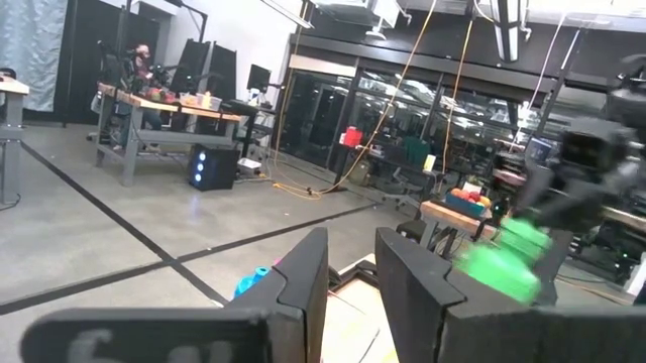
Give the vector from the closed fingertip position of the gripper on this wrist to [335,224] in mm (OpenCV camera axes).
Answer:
(113, 441, 3743)

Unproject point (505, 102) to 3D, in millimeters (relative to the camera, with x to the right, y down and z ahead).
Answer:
(2401, -1107, 4331)

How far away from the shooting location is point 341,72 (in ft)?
17.180

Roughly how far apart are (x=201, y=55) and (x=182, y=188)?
1.592 meters

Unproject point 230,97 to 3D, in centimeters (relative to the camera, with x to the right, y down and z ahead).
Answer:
(-119.7, -111.5, 413.8)

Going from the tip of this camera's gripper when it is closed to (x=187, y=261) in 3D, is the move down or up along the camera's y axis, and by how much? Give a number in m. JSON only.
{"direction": "down", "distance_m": 0.512}

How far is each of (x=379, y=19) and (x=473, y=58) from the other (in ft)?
4.587

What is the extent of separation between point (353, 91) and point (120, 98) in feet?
10.648

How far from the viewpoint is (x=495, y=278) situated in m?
0.338

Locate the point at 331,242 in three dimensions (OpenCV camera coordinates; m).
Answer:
(0.065, 0.583, 3.337)

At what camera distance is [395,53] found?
4.818 metres

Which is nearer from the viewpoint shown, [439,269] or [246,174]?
[439,269]

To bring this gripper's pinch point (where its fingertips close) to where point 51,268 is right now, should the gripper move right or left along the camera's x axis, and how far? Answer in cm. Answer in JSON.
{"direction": "left", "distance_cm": 153.2}

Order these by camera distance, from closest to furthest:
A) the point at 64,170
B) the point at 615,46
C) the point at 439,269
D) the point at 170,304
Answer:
1. the point at 439,269
2. the point at 170,304
3. the point at 64,170
4. the point at 615,46

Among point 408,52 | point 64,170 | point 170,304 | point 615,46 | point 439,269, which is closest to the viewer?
point 439,269

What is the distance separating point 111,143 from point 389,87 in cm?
374.0

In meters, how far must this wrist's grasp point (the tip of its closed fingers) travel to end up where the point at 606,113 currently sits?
0.454

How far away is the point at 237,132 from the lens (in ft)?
14.478

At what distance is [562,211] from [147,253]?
2.417 m

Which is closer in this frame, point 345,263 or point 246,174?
point 345,263

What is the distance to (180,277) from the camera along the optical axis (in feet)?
6.754

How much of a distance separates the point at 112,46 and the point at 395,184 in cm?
427.8

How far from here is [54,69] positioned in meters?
4.008

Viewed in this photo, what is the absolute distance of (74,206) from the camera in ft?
8.334

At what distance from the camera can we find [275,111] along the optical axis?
528.2 cm

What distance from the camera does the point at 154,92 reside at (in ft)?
10.955

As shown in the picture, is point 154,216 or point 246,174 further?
point 246,174
